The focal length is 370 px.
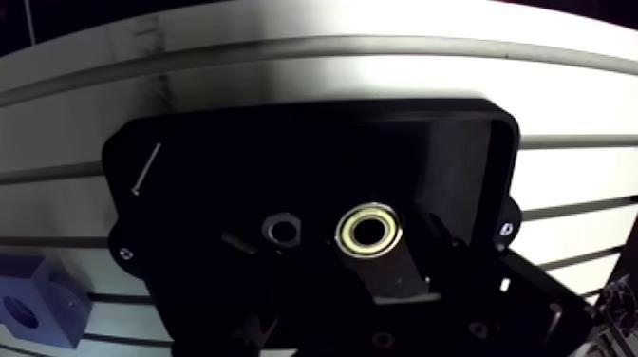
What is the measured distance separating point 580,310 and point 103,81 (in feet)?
0.722

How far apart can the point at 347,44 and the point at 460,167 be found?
84 mm

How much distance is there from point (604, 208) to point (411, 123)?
179mm

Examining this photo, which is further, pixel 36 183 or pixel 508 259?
pixel 36 183

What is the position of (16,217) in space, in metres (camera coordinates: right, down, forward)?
(-0.196, 0.024, 0.190)

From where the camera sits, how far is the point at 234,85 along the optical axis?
158mm

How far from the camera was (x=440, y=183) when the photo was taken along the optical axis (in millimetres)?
180

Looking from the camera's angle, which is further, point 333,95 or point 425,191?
point 425,191

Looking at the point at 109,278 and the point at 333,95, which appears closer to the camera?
the point at 333,95

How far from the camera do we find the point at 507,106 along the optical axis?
164mm

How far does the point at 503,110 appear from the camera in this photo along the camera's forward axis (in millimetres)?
149

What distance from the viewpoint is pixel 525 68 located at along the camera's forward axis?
0.507ft

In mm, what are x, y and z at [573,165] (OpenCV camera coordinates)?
(167, -10, 181)

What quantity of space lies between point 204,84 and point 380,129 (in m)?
0.084

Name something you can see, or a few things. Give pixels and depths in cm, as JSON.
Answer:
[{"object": "thin pin", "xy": [145, 169], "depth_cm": 16.7}, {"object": "bearing", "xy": [368, 232], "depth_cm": 18.4}, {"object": "hex nut", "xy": [281, 228], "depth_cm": 18.8}, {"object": "black tray", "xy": [284, 142], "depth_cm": 16.8}]

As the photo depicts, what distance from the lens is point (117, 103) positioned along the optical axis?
159mm

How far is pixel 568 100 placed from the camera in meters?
0.162

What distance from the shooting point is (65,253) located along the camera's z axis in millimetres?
204
